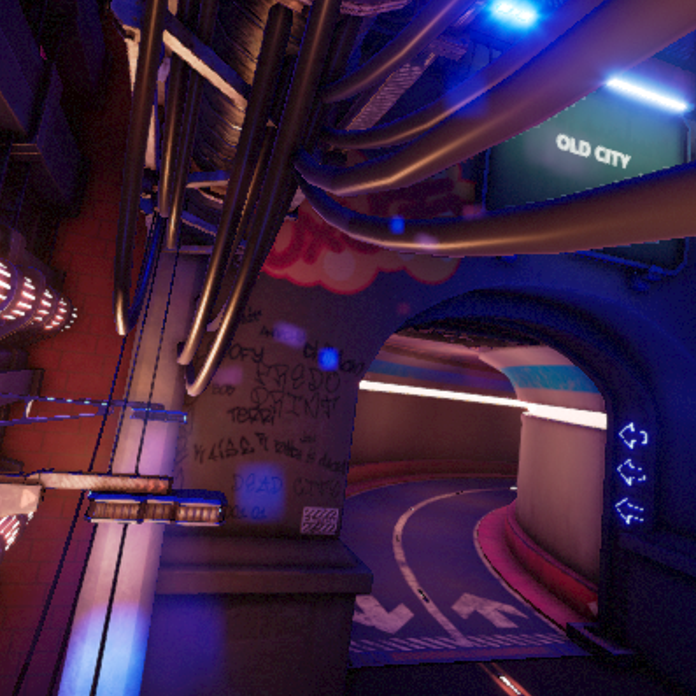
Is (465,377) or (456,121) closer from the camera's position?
(456,121)

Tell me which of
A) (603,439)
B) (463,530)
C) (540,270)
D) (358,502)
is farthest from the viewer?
(358,502)

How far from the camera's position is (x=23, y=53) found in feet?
27.0

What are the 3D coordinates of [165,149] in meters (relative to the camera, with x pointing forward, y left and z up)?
(5.17, 1.72, 1.89)

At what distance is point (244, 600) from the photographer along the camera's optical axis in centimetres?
1351

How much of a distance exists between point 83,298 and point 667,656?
21762 millimetres

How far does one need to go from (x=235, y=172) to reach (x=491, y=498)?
1929 inches

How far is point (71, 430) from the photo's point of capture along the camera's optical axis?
14.6m

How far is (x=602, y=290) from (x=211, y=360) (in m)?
14.7

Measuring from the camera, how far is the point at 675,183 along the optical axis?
91cm

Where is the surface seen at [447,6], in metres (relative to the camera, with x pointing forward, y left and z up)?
(2.00, -0.38, 1.32)

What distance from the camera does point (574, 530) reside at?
26520mm

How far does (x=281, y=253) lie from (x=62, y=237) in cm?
568

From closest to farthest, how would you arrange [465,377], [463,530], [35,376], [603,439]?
1. [35,376]
2. [603,439]
3. [463,530]
4. [465,377]

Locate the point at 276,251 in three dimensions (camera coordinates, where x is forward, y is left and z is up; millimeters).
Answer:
(14139, 1816, 2526)

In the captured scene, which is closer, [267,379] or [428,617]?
[267,379]

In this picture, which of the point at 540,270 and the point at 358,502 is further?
the point at 358,502

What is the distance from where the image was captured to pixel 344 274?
14.7m

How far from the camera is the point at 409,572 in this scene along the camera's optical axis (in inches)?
1098

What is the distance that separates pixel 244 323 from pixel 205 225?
4.95 meters

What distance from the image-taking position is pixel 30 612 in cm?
1442

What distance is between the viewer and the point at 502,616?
23.9m

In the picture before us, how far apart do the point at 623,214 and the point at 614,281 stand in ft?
60.5
